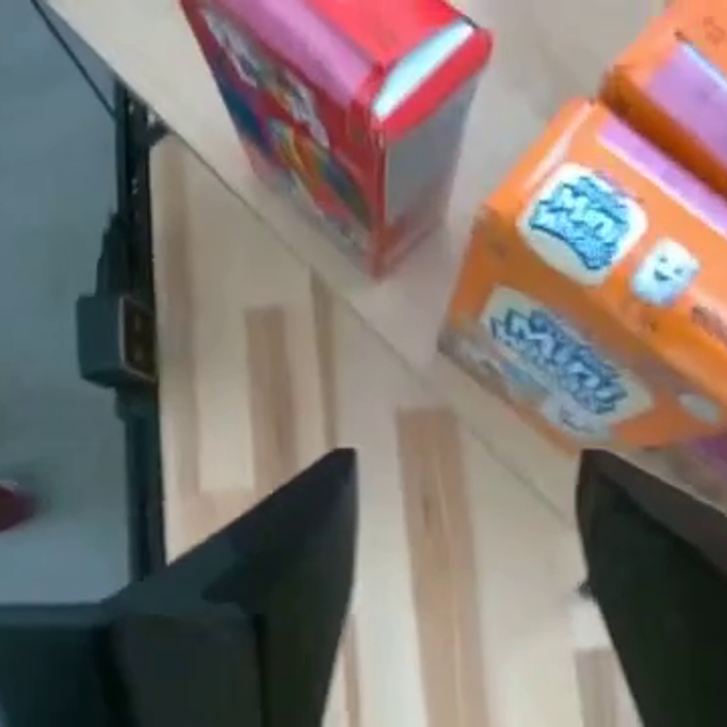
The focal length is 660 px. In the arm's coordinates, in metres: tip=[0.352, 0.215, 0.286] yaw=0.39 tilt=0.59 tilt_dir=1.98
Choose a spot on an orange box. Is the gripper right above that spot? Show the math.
Orange box: at (643, 283)
Going straight down, the gripper lands at: (435, 508)
Offset right in the image ≈ 0.036 m
Offset up in the image ≈ 0.039 m
Image right, in the arm's axes = (cos(yaw), sin(yaw)) = (cos(0.39), sin(0.39)) = (0.925, 0.380)
Image up, in the arm's axes = (-sin(yaw), cos(yaw)) = (-0.380, 0.925)
Move = offset right × image right + offset up × image up = 0.036 × (0.925, 0.380) + 0.039 × (-0.380, 0.925) = (0.018, 0.050) m
New position = tip + move = (0.352, 0.215) + (0.018, 0.050) = (0.370, 0.265) m
Distance to move = √(0.018² + 0.050²) = 0.053 m
Lined up (within 0.02 m)? 0.053 ≥ 0.02, so no
